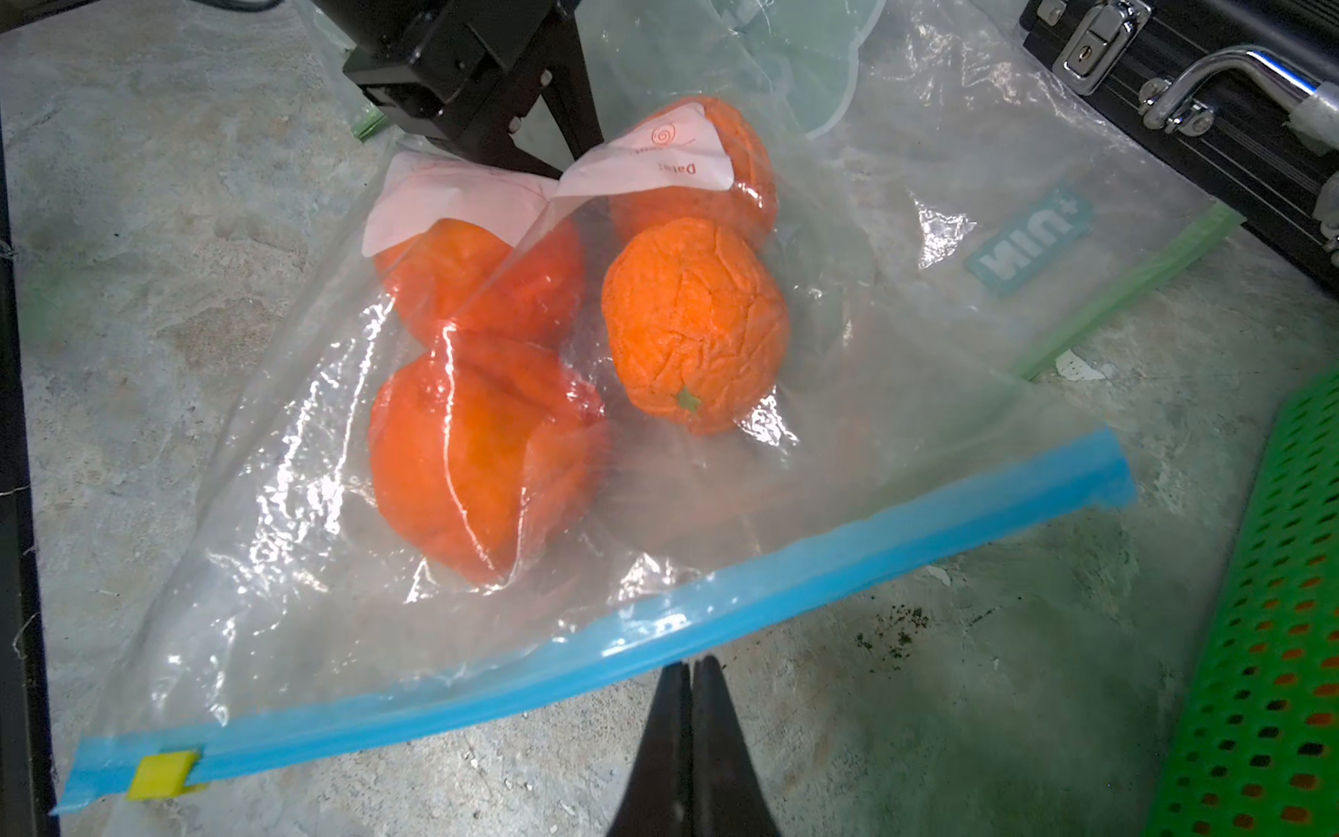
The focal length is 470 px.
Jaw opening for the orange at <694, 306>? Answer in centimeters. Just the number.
5.9
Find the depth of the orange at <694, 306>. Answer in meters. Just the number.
0.144
